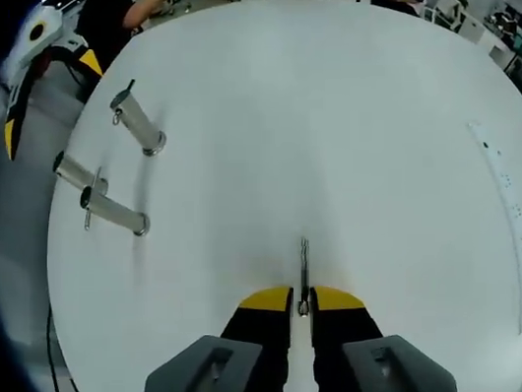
<question>depth of the loose cotter pin at 303,260
a: 12.6cm
b: 5.8cm
c: 1.2cm
d: 2.7cm</question>
<answer>a</answer>
<question>Could you work out the distance between the spot at 187,321 and the spot at 208,124?
a: 16.1cm
b: 4.6cm
c: 8.6cm</question>
<answer>a</answer>
<question>Is the spot at 331,119 in excess of 9cm from the lens?
a: Yes
b: No</question>
<answer>a</answer>
<question>Quick one: how much further out is the spot at 178,99 than the spot at 187,321?
a: 27.6cm
b: 8.0cm
c: 14.8cm
d: 51.2cm</question>
<answer>b</answer>
<question>I'm trying to tell which is farther from the camera, the spot at 403,96 or the spot at 391,188.
a: the spot at 403,96
b: the spot at 391,188</question>
<answer>a</answer>
